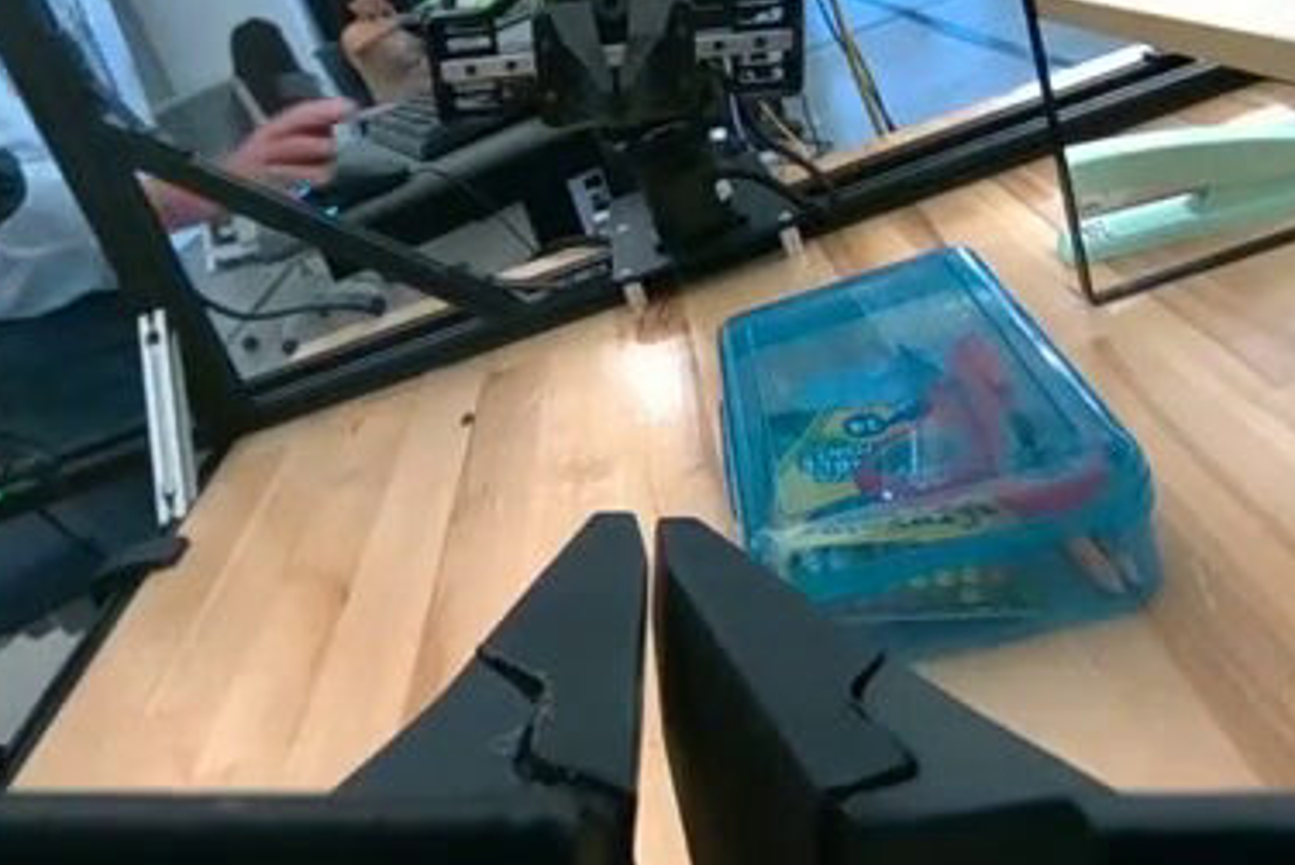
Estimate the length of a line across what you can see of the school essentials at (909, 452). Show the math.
Physical span ≈ 13.0 cm
Opposite edges: (729, 484), (1115, 417)
Apparent span = √((1115 - 729)² + (484 - 417)²) = 392 px
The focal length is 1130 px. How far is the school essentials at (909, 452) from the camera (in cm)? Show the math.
Distance = focal length × physical span / apparent span = 1130 × 13.0 / 392 = 37.5 cm
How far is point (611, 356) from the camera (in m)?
0.687
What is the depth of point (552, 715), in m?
0.067
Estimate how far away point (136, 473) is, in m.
0.816
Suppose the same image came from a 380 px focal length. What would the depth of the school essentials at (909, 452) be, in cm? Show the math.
Distance = focal length × physical span / apparent span = 380 × 13.0 / 392 = 12.6 cm
